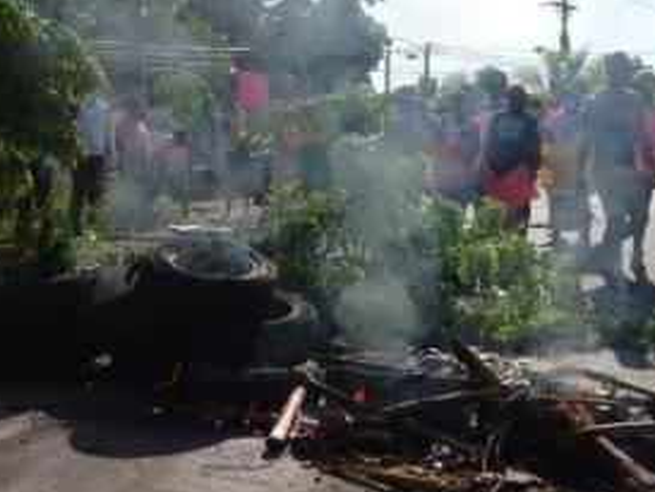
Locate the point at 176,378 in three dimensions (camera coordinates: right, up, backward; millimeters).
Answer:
(-877, -771, -7094)

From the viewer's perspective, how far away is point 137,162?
16194 millimetres

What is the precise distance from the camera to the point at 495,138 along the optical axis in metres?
11.5

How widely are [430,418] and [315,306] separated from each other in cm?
245

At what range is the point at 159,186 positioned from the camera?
58.8 feet

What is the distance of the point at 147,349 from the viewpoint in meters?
7.29

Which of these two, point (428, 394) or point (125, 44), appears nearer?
point (428, 394)

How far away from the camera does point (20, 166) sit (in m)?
9.02

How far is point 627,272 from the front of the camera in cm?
1186

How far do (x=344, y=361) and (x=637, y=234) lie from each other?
5.44 metres

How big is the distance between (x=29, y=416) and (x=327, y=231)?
8.57ft

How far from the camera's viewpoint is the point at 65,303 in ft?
25.3

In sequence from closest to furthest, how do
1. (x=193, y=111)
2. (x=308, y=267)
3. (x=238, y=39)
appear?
1. (x=308, y=267)
2. (x=193, y=111)
3. (x=238, y=39)

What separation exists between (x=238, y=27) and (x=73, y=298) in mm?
24365

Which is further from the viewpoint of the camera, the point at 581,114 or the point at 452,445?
the point at 581,114

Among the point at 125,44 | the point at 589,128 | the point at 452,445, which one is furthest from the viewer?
the point at 125,44

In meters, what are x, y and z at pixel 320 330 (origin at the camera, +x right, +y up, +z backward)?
(-0.04, -0.53, -7.68)

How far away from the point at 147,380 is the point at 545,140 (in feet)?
24.0

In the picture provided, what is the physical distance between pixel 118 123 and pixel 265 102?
9.65ft

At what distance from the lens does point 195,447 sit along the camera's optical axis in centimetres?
628

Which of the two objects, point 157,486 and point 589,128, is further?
point 589,128

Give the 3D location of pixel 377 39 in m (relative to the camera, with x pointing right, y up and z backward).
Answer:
(1.48, 5.98, -35.46)

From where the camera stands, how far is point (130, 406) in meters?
7.16
